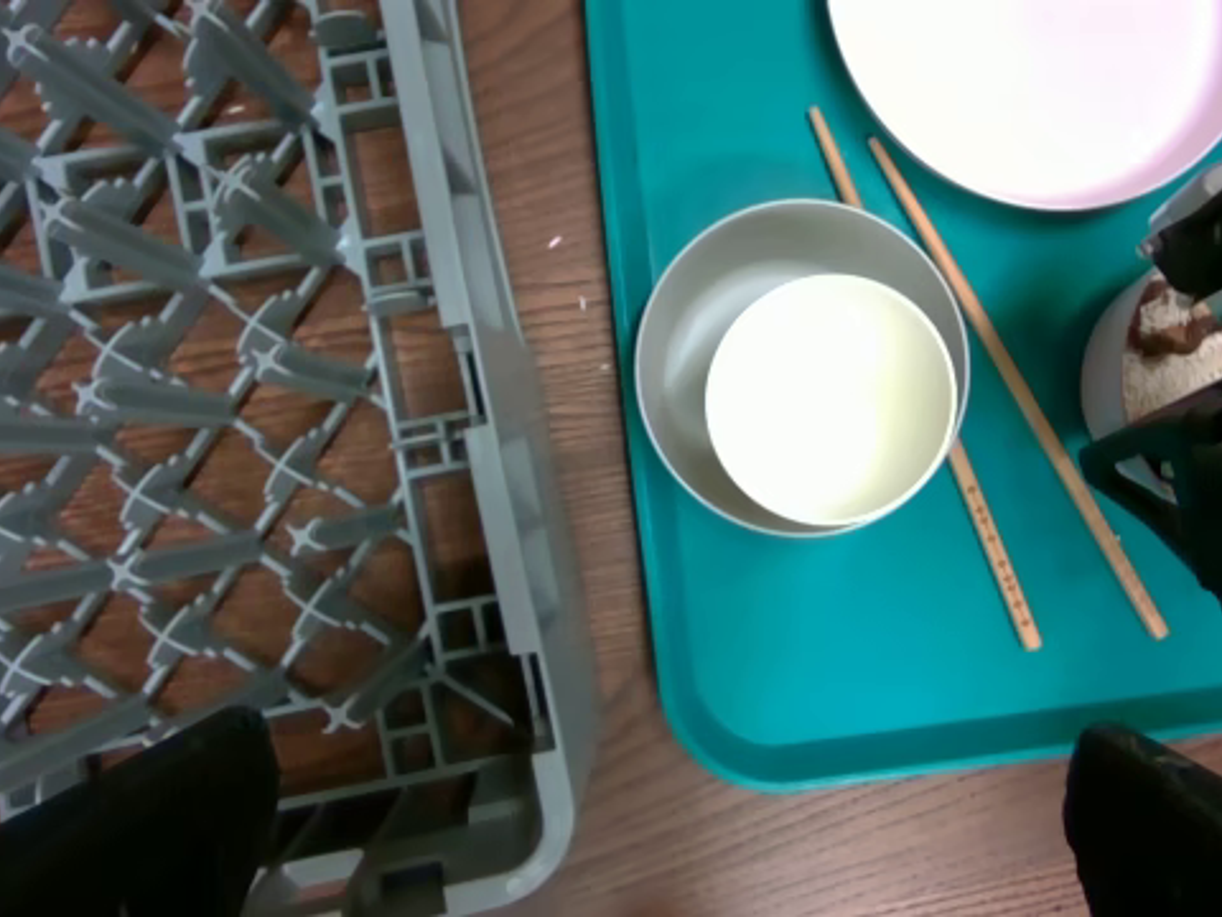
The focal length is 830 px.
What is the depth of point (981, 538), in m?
0.343
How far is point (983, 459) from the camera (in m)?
0.345
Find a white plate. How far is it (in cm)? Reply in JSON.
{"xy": [1060, 100], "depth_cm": 34.3}
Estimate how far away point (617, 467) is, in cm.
33.8
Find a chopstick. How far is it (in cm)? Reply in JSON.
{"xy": [973, 497], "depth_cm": 34.1}
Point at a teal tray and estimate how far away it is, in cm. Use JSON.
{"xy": [843, 666], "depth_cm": 34.2}
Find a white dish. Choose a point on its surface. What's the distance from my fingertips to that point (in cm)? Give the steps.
Where the fingertips would meet: pixel (664, 754), depth ≈ 9.5 cm
White dish: pixel (833, 373), depth ≈ 25.4 cm
Ahead = object depth − fingertip depth = 25.4 − 9.5 = 15.9 cm
Right of the fingertips ≈ 5.0 cm
Down from the fingertips ≈ -6.1 cm
Straight-line distance = √(ahead² + right² + down²) = √(15.9² + 5.0² + (-6.1)²) = 17.7 cm
